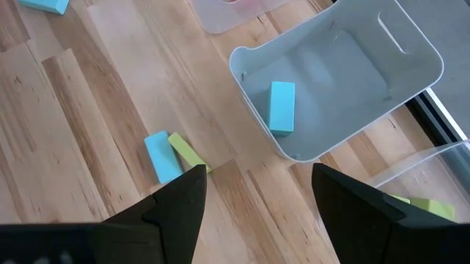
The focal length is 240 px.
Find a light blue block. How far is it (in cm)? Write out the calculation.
Location: (164, 158)
Endpoints: (152, 161), (174, 152)
Size in pixels = √((174 − 152)² + (161 − 152)²) = 24 px
Real size ≈ 2.9 cm
Distance = focal length × real size / size in pixels = 240 × 2.9 / 24 = 29.0 cm
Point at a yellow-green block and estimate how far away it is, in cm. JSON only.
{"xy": [448, 208], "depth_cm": 26.3}
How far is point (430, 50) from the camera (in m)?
0.249
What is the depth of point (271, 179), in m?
0.303
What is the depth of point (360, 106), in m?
0.317
